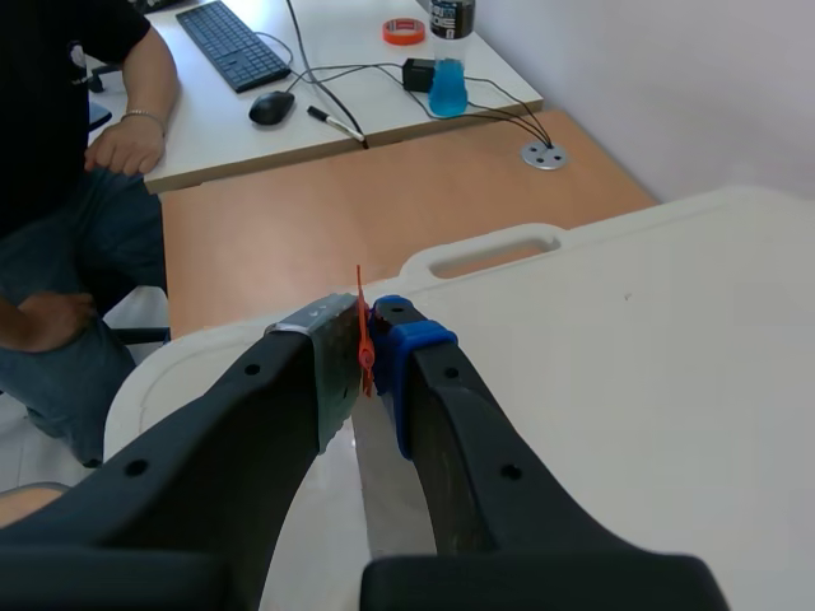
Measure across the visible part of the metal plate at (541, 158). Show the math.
Physical size: about 7.3 cm
Opposite edges: (521, 154), (566, 158)
Size in pixels = sqrt((566 - 521)^2 + (158 - 154)^2) = 45 px
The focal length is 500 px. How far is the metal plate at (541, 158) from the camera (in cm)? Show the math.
Distance = focal length * physical size / size in pixels = 500 * 7.3 / 45 = 81.1 cm
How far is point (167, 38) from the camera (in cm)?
103.4
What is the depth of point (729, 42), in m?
0.56
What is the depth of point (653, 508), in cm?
25.4
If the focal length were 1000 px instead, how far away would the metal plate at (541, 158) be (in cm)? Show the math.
Distance = focal length * physical size / size in pixels = 1000 * 7.3 / 45 = 162.2 cm
